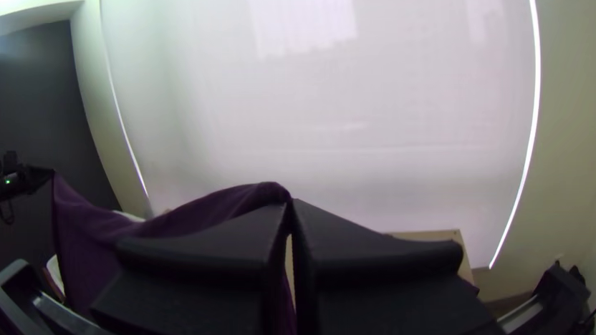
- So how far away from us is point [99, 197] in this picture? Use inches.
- Depth: 52.8 inches.
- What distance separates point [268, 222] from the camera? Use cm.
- It's roughly 6.7 centimetres from the lens.
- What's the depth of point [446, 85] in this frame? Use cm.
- About 58.7 centimetres from the camera.
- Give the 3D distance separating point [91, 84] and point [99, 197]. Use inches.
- Best guess: 31.8 inches.
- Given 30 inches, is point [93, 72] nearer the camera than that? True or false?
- false
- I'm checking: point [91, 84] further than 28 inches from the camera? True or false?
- true
